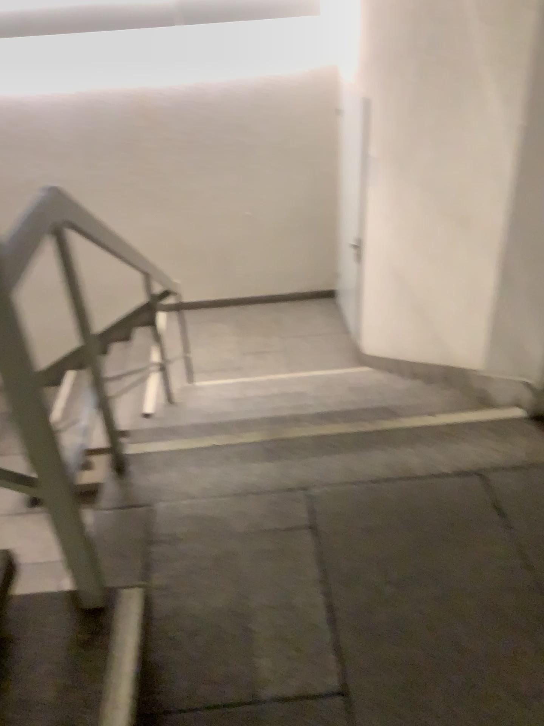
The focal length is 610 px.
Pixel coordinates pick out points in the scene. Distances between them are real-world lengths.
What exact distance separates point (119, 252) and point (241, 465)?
84 centimetres

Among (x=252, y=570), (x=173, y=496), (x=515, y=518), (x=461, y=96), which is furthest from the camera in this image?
(x=461, y=96)

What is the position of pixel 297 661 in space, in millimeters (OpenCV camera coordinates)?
(64, 728, 1449)

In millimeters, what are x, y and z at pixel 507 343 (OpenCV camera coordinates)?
(948, -48, 2436)

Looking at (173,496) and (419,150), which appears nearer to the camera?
(173,496)

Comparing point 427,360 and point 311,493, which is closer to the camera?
point 311,493

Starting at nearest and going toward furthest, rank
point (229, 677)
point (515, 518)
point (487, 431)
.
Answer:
point (229, 677)
point (515, 518)
point (487, 431)

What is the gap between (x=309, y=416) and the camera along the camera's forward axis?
8.17 ft

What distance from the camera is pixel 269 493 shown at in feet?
6.36

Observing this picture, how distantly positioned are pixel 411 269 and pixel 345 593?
266 cm

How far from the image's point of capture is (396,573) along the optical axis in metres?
1.65

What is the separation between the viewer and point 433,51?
11.5ft

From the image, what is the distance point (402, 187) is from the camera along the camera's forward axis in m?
4.06

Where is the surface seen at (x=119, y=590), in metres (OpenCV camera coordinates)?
(-0.36, 0.56, 1.45)

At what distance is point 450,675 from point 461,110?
8.30 feet

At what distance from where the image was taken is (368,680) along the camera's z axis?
1.40 metres

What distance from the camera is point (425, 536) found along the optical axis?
175 centimetres

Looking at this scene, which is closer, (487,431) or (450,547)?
(450,547)

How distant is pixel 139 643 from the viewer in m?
1.44

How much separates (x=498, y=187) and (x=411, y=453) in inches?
48.1

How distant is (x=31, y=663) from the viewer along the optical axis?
4.18 feet

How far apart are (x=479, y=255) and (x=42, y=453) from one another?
222cm

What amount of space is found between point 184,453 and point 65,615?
83 cm
